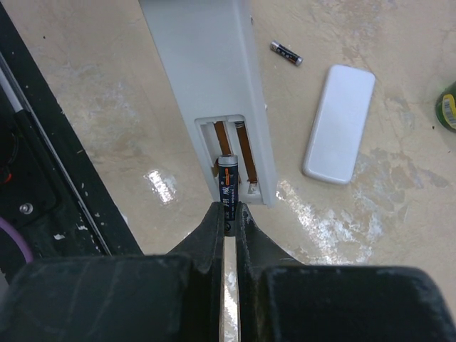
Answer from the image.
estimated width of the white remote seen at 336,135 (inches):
2.1
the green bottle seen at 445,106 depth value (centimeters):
30.0
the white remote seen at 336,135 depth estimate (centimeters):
30.8
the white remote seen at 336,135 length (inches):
5.2
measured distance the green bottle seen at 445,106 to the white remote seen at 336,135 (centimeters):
12.0
